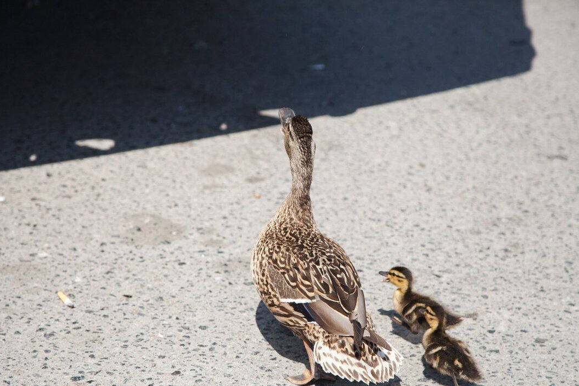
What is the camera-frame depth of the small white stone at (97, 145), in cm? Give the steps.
Edge pixels: (74, 144), (115, 144)
True span across the view ≈ 37.4 cm
Span in pixels = 115 - 74 = 41 px
Focal length ≈ 1350 px
Depth = focal length * true span / span in pixels = 1350 * 37.4 / 41 = 1231.5 cm
